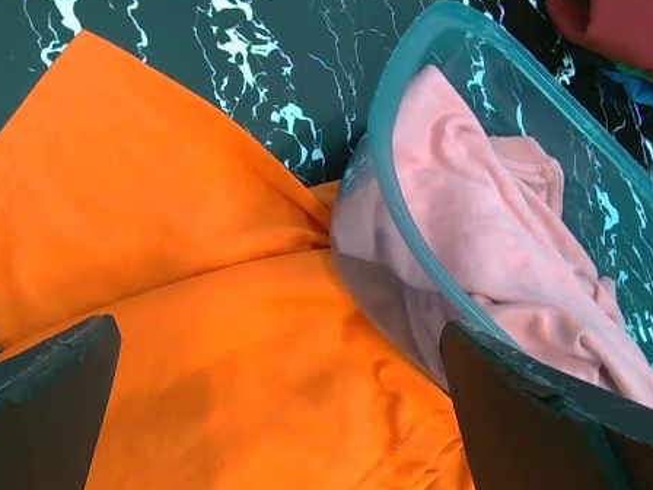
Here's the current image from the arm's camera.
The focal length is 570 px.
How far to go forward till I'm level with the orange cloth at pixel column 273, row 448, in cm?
1.6 centimetres
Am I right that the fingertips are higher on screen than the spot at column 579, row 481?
yes
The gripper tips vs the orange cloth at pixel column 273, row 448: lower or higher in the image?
higher
